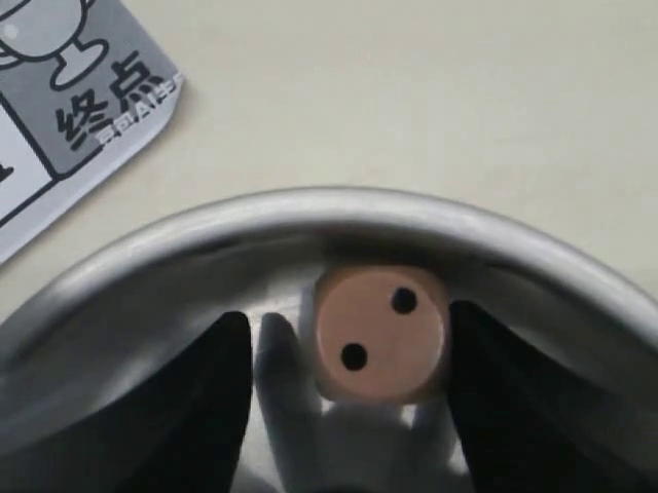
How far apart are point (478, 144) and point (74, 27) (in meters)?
0.130

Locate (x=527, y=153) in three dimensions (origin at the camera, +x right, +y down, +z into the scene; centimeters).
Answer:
(5.5, -2.0, 14.1)

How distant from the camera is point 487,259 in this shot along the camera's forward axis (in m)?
0.098

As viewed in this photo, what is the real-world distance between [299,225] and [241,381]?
3.5 cm

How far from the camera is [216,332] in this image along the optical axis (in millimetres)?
103

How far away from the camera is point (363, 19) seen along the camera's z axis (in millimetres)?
152

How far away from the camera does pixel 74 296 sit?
0.101 metres

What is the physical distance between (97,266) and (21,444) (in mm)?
48

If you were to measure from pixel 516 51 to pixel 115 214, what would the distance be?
0.125 m

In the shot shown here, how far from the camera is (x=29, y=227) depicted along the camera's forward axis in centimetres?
15.1

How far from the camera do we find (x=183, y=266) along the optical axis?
10.8 cm

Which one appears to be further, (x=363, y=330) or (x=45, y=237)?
(x=45, y=237)

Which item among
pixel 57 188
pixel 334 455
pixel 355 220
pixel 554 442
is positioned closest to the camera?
pixel 554 442

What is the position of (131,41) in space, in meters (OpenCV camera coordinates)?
(-0.061, -0.057, 0.158)

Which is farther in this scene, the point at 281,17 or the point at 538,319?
the point at 281,17

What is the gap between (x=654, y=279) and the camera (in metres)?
0.132

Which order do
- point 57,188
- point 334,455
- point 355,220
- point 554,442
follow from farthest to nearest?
point 57,188 → point 334,455 → point 355,220 → point 554,442

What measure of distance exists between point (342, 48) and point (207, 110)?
0.045m

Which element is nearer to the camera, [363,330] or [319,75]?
[363,330]

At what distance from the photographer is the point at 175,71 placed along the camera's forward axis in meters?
0.155

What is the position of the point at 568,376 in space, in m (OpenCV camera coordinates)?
(0.038, 0.024, 0.082)

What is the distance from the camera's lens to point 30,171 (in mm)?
154

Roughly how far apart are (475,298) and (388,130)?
2.13 inches
